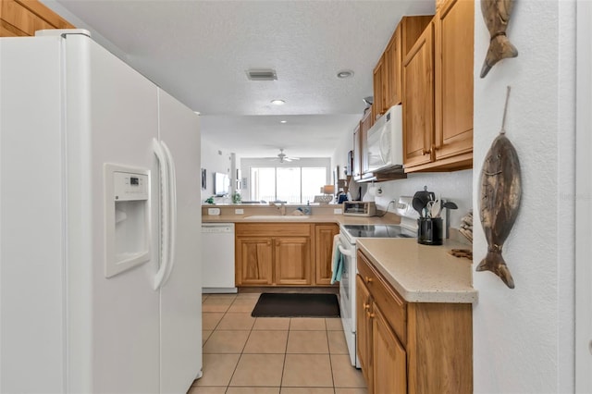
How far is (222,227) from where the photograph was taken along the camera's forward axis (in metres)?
3.31

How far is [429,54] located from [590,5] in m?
0.90

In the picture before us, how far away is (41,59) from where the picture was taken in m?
0.86

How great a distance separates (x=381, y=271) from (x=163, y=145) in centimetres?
114

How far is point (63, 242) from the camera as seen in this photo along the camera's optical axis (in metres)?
0.87

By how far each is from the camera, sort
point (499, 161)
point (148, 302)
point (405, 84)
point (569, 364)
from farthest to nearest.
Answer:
point (405, 84), point (148, 302), point (499, 161), point (569, 364)

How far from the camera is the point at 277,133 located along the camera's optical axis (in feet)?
19.0

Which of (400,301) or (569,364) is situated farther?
(400,301)

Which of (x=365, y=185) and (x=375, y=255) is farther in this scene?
(x=365, y=185)

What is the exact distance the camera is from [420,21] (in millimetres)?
1739

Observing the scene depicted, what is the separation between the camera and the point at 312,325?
2.57 metres

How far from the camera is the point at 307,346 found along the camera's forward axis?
2.21m

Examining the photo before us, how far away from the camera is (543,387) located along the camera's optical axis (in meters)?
0.64

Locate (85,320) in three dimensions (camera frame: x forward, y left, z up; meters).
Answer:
(0.88, 0.66, -0.39)

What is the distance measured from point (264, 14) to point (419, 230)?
1.61m

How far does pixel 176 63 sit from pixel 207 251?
2024mm

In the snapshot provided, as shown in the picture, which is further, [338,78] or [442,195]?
[338,78]

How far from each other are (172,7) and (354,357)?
2483 mm

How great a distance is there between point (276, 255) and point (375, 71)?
221 cm

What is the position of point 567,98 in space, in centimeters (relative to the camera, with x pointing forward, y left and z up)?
(58, -57, 21)

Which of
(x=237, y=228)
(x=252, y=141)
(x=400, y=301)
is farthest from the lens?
(x=252, y=141)

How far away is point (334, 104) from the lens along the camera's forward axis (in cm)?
333

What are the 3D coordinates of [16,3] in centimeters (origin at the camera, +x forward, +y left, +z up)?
(118, 119, 83)
